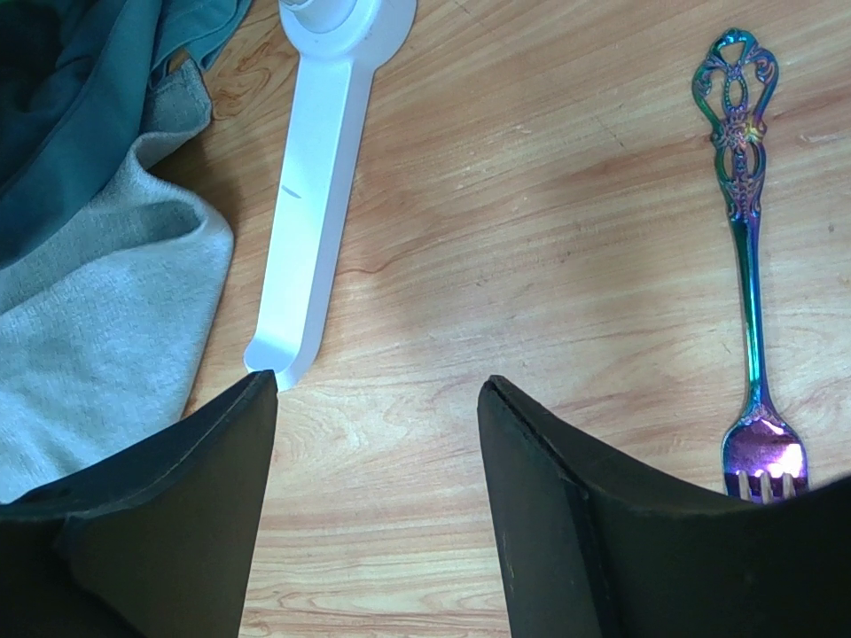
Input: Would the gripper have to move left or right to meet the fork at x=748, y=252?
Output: Right.
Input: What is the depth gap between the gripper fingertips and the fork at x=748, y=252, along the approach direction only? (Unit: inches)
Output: 2.7 in.
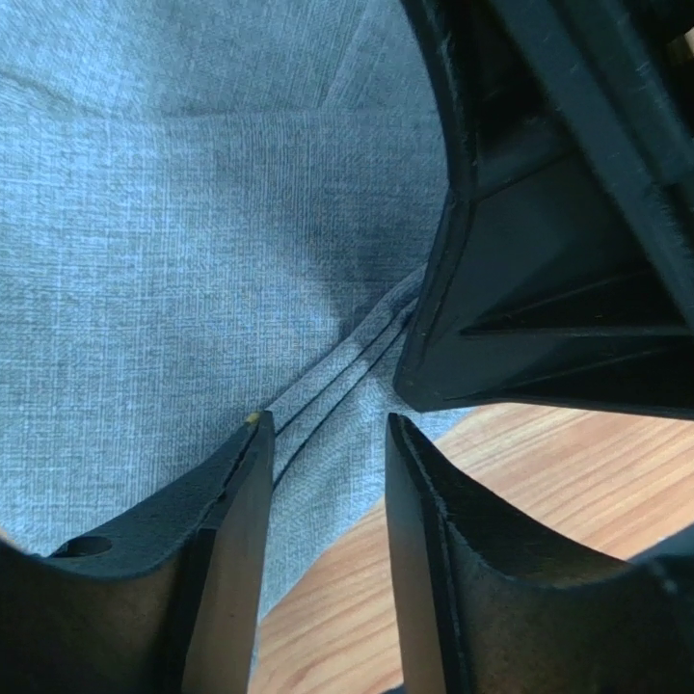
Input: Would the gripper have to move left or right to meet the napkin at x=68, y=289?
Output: Left.
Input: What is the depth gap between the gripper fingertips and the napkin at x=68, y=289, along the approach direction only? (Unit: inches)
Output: 1.3 in.
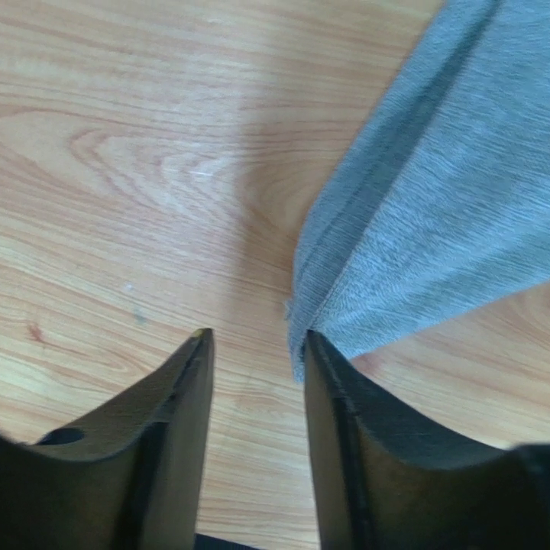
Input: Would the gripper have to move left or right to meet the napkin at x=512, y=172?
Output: Right.
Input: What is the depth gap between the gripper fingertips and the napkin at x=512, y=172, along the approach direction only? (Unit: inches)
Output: 2.1 in.
